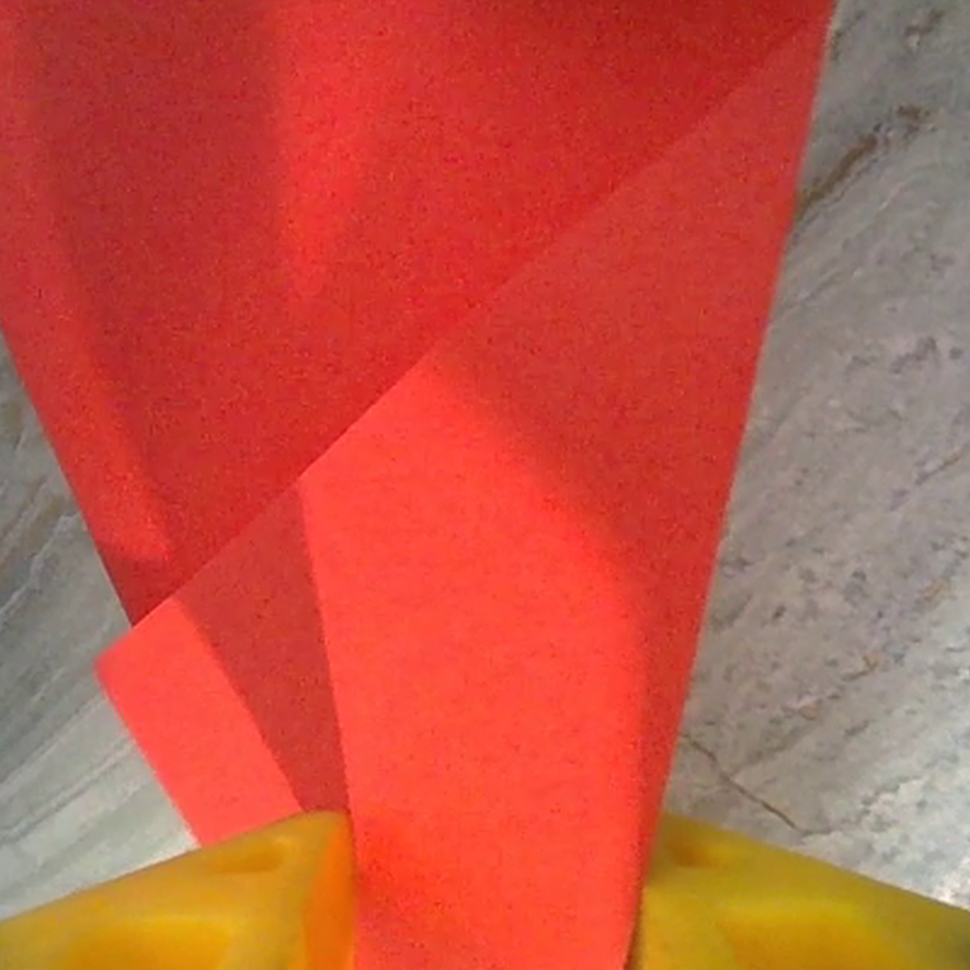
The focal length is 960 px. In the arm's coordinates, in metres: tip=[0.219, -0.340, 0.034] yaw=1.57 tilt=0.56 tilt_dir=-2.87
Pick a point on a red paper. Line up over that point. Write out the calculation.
Red paper: at (372, 234)
Going straight down, the gripper lands at: (469, 861)
Error right in the image ≈ -0.013 m
Error up in the image ≈ 0.067 m
Image right, in the arm's axes = (cos(yaw), sin(yaw)) = (cos(1.57), sin(1.57)) = (0.001, 1.000)
Image up, in the arm's axes = (-sin(yaw), cos(yaw)) = (-1.000, 0.001)
Move = error right × image right + error up × image up = -0.013 × (0.001, 1.000) + 0.067 × (-1.000, 0.001) = (-0.067, -0.013) m
Target = tip + move = (0.219, -0.340) + (-0.067, -0.013) = (0.152, -0.353) m
Distance to move = √((-0.067)² + (-0.013)²) = 0.068 m
Lined up before the move (within 0.02 m)? 0.068 ≥ 0.02, so no
